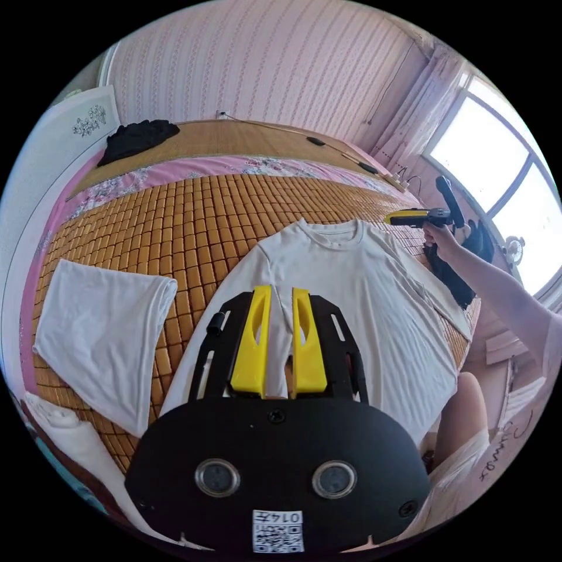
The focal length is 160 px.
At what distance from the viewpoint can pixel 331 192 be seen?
0.511m

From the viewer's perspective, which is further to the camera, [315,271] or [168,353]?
[315,271]

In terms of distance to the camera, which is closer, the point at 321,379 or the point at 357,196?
the point at 321,379

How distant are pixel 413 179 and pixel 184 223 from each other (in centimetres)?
215.3

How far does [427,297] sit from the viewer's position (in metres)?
0.389

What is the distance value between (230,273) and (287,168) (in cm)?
51.3

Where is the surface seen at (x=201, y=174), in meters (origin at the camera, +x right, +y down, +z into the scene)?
(-0.251, -0.343, 0.396)

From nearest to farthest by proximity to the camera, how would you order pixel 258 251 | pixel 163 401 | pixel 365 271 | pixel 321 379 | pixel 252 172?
1. pixel 321 379
2. pixel 163 401
3. pixel 258 251
4. pixel 365 271
5. pixel 252 172

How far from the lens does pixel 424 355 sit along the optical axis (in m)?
0.300

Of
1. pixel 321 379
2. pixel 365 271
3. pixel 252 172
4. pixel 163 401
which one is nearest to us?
pixel 321 379

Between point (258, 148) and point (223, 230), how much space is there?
567 millimetres

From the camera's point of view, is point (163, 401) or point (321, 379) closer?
point (321, 379)

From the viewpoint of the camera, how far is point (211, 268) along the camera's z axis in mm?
266

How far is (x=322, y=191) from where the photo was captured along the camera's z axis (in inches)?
19.69

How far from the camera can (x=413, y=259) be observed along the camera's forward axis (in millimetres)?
473

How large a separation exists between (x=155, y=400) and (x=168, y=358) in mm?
67

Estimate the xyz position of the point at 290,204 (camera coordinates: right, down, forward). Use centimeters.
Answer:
(1.8, -22.0, 41.1)

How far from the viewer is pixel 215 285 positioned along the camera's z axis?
0.254 meters

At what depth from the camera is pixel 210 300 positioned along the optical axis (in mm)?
242

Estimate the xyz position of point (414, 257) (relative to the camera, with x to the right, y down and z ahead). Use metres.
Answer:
(0.485, -0.109, 0.491)

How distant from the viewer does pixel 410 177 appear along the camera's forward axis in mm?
1245

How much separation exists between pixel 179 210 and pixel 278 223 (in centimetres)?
23.5
